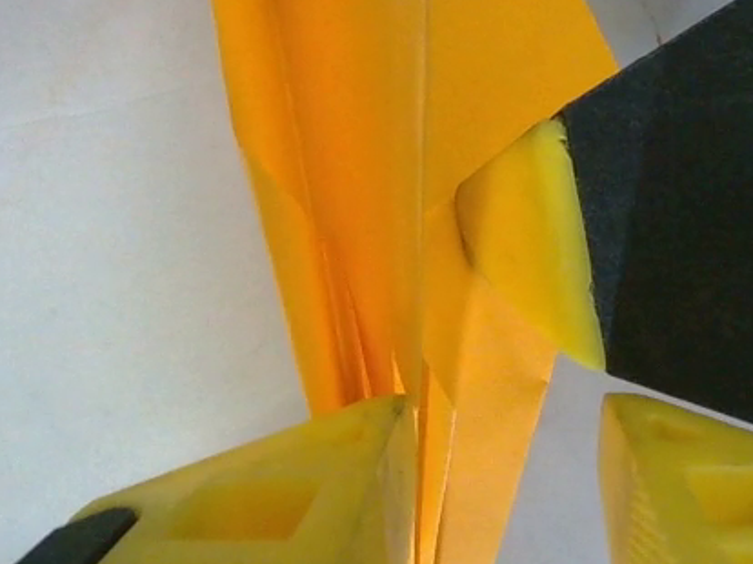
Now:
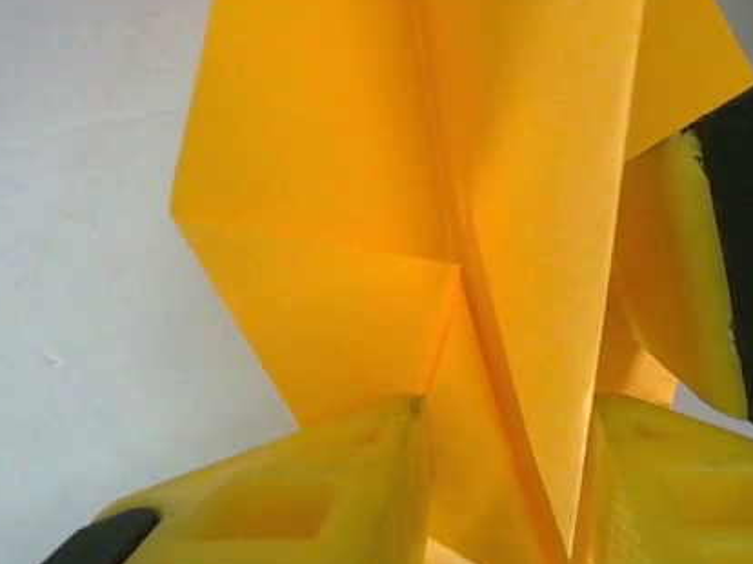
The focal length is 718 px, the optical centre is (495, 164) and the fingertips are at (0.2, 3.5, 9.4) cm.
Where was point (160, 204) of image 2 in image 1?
[97, 195]
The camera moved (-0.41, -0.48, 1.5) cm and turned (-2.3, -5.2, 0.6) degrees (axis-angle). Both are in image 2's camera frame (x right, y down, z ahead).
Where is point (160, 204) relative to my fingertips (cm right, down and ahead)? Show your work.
Match in image 1: (97, 195)
Lens distortion: small
Corrected for the turn = (97, 195) rotated by (2.3, 5.2, -0.6) degrees = (179, 169)
Shift in y = 169 − 204 = -35 px
Pixels from centre = 169 − 164 = 5 px
Depth = (focal length × move down − pixels from centre × move ahead) ÷ shift = (718 × (-0.48) − 5 × 1.5) ÷ (-35) = (-344.64 − 7.5) ÷ (-35) = -352.14 ÷ (-35) = 10.1 cm
Right of the camera = (x − centre x) × depth ÷ focal length = (160 − 495) × 10.1 ÷ 718 = -4.7 cm
Down from the camera = (y − centre y) × depth ÷ focal length = (204 − 164) × 10.1 ÷ 718 = 0.6 cm
Offset = (right, down, depth) − fingertips = (-4.7, 0.6, 10.1) − (0.2, 3.5, 9.4) = (-4.9, -2.9, 0.7) cm
Would closing now pinch that exact spot? no
